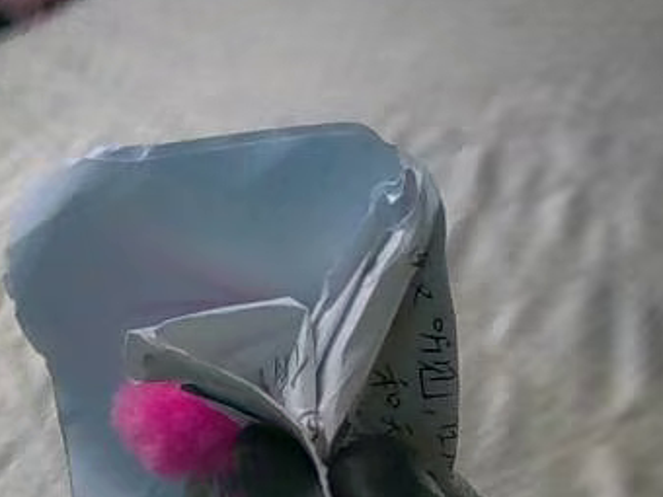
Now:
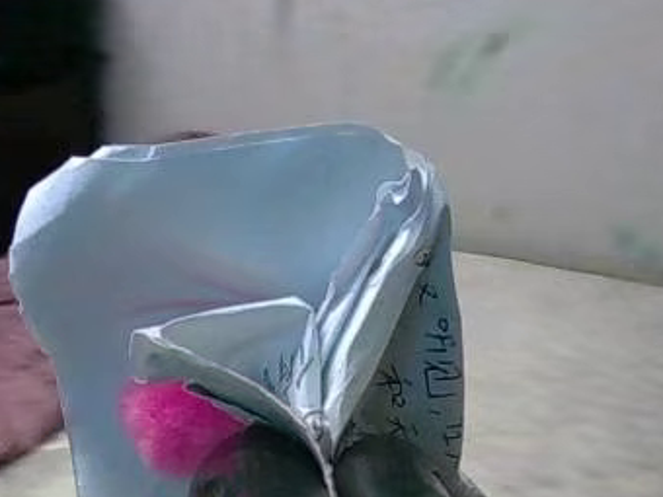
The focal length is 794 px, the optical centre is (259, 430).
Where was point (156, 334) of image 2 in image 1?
moved
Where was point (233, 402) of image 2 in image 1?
moved
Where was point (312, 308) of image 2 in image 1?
moved
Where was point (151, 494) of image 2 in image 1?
moved
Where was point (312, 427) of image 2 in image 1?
moved
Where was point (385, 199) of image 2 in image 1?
moved
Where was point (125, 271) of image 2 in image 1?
moved
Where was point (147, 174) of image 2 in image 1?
moved
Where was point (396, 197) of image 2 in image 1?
moved
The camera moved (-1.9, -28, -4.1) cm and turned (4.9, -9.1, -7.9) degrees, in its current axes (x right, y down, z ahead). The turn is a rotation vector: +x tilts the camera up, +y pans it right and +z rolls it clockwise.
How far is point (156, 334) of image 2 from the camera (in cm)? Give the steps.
Match in image 1: it moved, so can't triangulate
Depth ≈ 11.3 cm
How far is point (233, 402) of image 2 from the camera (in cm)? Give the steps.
Match in image 1: it moved, so can't triangulate
Depth ≈ 10.8 cm
